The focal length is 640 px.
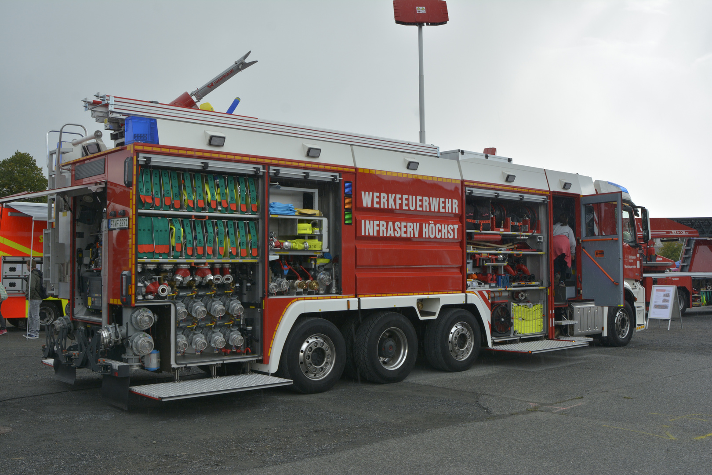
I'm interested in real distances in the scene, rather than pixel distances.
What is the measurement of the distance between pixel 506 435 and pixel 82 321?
5.17m

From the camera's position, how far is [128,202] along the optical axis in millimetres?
6777

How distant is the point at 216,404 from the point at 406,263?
3.27 m

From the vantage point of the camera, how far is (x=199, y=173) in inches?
290

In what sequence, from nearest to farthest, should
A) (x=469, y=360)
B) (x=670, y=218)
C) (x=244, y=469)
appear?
(x=244, y=469) → (x=469, y=360) → (x=670, y=218)

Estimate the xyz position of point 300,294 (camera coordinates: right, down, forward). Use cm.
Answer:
(-72, 73, 820)

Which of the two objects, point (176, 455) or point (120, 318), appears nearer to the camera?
point (176, 455)

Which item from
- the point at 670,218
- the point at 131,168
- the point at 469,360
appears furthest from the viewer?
the point at 670,218

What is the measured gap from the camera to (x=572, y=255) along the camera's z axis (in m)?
12.2

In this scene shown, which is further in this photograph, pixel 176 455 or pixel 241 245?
pixel 241 245

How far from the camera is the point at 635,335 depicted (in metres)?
15.1

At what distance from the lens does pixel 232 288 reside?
301 inches

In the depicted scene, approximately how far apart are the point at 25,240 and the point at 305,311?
11.4m

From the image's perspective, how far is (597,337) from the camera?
12.8 meters

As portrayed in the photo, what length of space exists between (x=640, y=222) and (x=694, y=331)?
442 centimetres

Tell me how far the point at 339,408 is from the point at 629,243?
329 inches

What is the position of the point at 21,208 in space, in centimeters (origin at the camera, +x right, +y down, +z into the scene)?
(-834, -72, 1588)

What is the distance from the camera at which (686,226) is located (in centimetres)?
2408

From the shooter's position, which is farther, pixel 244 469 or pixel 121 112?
pixel 121 112

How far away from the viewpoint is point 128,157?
6812mm

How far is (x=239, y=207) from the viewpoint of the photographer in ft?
25.0

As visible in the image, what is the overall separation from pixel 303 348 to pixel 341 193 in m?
2.12

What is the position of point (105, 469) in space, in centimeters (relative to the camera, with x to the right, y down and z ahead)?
(-198, 183, 504)
